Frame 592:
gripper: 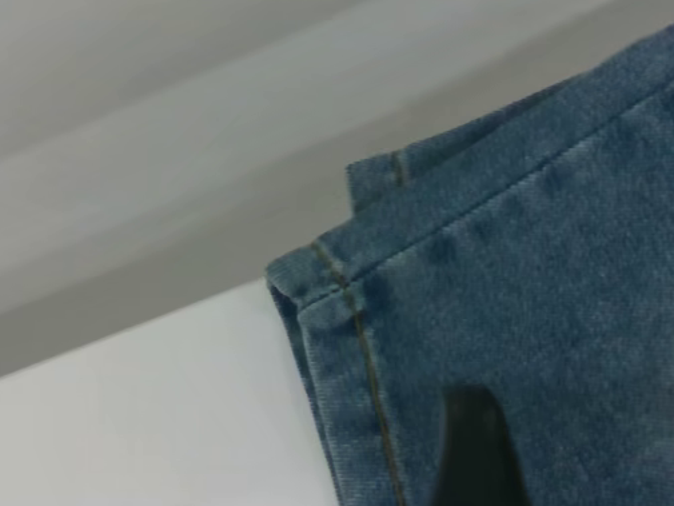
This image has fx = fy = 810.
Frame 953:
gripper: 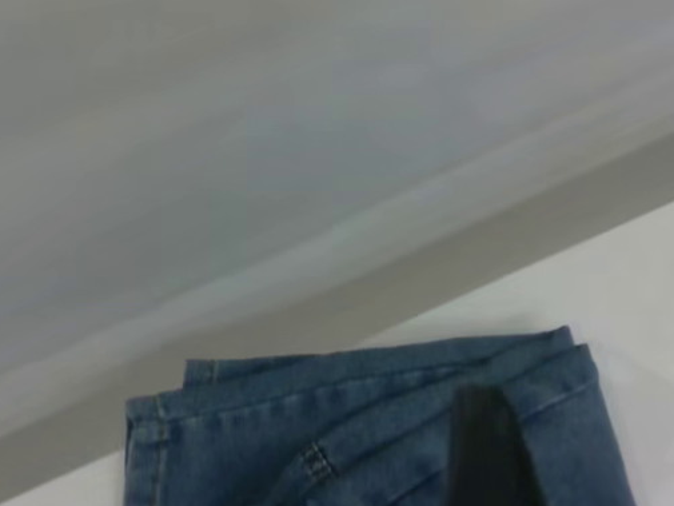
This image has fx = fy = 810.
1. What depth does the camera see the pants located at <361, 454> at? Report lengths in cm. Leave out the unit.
43.9
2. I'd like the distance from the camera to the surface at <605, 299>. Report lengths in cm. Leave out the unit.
49.6
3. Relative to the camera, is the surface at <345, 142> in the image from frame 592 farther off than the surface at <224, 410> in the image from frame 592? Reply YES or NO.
YES
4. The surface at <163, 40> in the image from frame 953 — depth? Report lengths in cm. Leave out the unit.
28.8
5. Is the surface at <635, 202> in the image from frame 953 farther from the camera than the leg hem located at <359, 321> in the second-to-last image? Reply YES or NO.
YES
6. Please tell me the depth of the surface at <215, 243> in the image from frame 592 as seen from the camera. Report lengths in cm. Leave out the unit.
27.9
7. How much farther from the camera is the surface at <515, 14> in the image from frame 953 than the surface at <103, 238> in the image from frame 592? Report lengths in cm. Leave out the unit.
8.5
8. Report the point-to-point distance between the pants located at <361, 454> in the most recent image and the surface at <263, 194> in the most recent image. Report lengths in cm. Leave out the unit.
15.0
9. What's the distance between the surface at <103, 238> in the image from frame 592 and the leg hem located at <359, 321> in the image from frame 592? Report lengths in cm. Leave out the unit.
11.3
